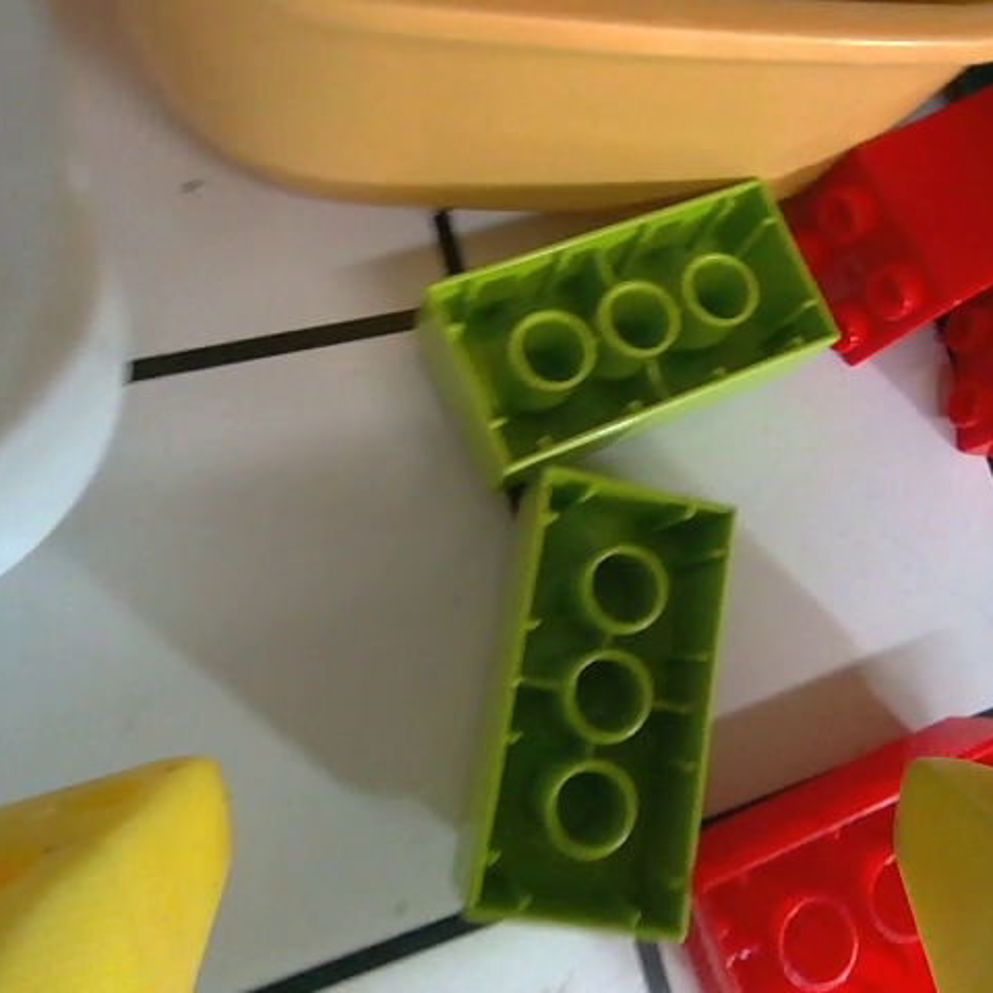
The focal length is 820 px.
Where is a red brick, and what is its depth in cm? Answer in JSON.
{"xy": [799, 913], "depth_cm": 12.0}
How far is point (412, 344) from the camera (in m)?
0.145
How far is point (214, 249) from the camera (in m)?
0.140
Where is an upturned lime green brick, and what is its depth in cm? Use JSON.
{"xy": [605, 704], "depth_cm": 12.5}
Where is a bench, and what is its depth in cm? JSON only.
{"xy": [265, 621], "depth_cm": 13.1}
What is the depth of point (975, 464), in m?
0.167
